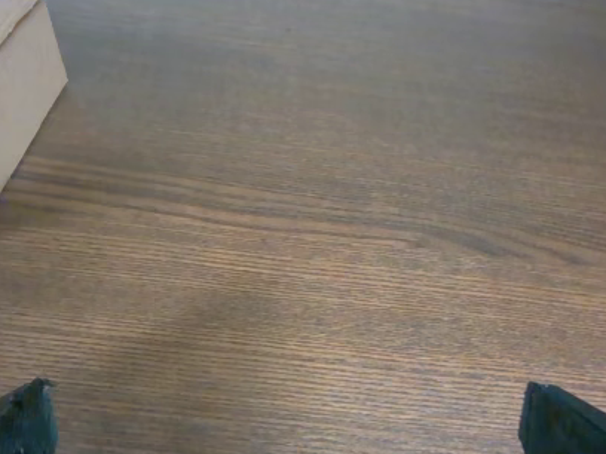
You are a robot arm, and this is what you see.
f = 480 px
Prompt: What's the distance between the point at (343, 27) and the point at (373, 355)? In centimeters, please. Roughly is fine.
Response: 29 centimeters

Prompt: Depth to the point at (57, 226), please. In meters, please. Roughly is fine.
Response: 0.24 meters

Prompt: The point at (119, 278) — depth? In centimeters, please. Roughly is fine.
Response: 23 centimeters

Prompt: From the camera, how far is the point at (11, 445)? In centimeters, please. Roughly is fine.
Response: 8 centimeters

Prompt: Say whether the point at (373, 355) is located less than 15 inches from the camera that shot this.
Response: Yes

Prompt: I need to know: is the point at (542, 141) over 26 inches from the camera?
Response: No

